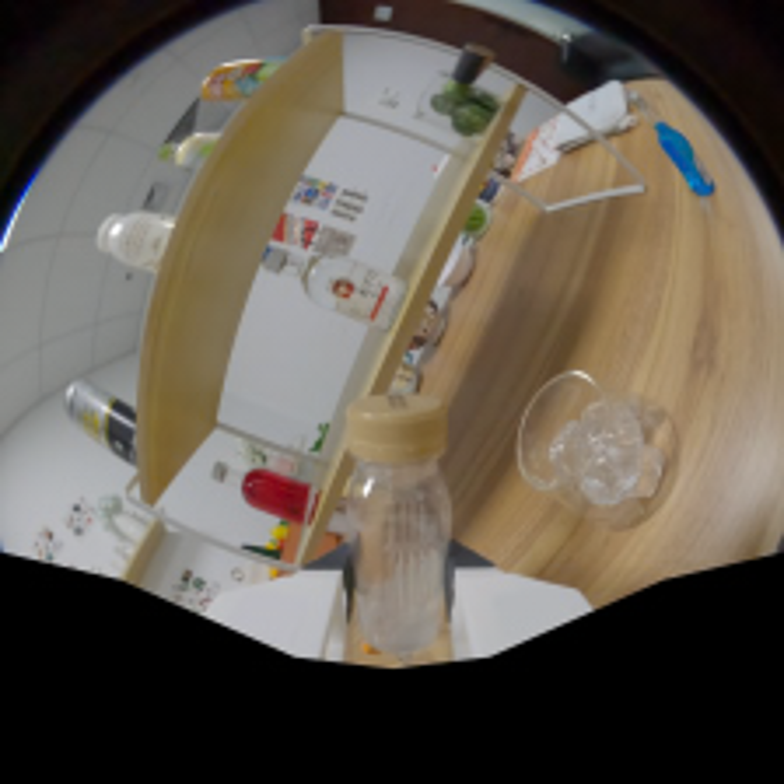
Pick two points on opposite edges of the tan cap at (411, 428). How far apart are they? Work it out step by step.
Real size: about 3.0 cm
Edges: (348, 428), (446, 428)
Size in pixels = 446 - 348 = 98 px
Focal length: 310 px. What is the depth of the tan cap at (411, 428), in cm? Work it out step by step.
Distance = focal length * real size / size in pixels = 310 * 3.0 / 98 = 9.5 cm
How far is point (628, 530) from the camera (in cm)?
12.9
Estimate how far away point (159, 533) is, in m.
0.754
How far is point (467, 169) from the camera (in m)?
0.162
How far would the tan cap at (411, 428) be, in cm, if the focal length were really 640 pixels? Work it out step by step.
Distance = focal length * real size / size in pixels = 640 * 3.0 / 98 = 19.6 cm
